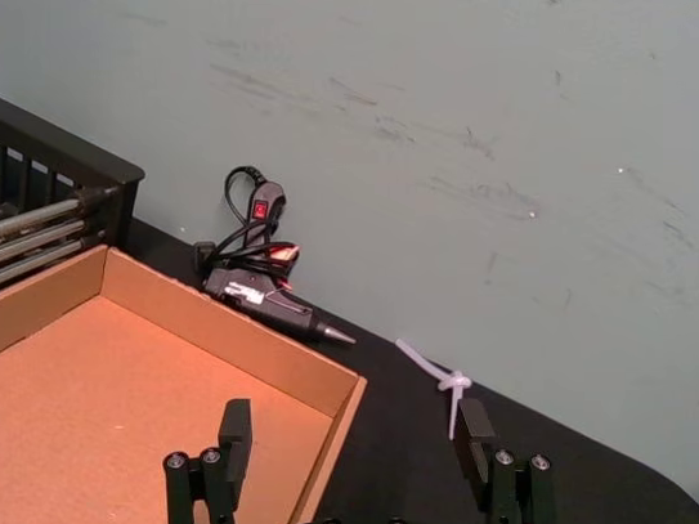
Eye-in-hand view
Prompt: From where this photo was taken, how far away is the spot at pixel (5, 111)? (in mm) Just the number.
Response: 356

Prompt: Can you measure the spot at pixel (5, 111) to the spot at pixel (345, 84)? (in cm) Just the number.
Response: 24.6

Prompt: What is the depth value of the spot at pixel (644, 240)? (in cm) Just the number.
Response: 35.0

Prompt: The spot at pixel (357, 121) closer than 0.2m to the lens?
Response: no

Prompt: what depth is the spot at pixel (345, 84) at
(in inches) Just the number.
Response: 14.5

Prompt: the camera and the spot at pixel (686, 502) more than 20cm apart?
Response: yes

